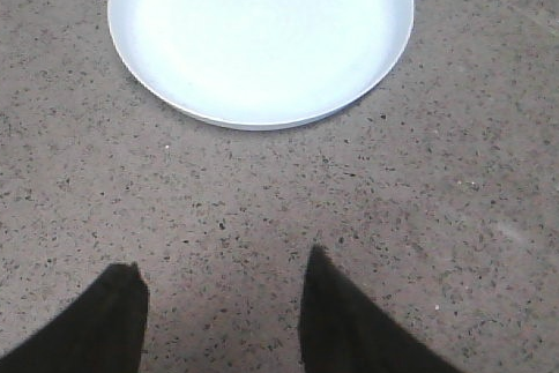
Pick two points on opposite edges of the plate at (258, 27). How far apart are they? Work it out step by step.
Actual size ≈ 17.8 cm
Edge pixels: (110, 26), (411, 26)
Apparent size = 411 - 110 = 301 px
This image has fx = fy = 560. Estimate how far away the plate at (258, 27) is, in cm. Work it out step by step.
Depth = focal length · actual size / apparent size = 560 · 17.8 / 301 = 33.1 cm
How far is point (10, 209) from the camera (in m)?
0.307
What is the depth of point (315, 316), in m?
0.115
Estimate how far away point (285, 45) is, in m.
0.346
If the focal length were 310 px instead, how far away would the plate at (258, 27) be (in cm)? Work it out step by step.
Depth = focal length · actual size / apparent size = 310 · 17.8 / 301 = 18.3 cm
